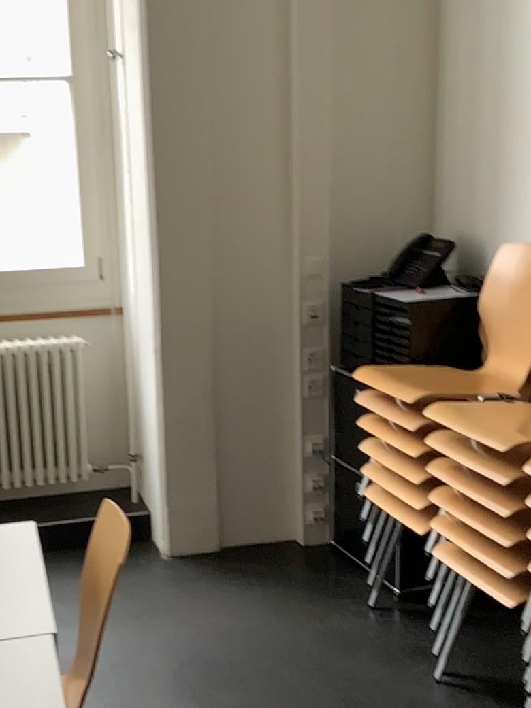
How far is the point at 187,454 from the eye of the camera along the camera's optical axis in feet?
13.4

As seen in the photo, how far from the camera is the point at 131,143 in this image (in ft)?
13.7

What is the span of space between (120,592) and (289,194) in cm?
158

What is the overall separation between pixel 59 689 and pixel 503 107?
260 centimetres

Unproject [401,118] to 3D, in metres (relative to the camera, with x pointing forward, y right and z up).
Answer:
(4.13, 0.50, 0.88)

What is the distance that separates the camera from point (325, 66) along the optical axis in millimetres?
4005

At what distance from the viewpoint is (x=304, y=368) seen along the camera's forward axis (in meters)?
4.19

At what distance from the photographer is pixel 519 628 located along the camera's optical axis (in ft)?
11.1

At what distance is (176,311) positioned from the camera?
396cm

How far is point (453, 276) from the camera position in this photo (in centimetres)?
383

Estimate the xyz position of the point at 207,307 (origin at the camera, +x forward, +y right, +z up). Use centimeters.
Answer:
(402, -22, 17)

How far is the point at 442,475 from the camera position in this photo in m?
3.13

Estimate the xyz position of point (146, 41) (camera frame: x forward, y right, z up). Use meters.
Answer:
(3.87, -0.42, 1.10)

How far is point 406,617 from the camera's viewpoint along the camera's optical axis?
12.0 ft
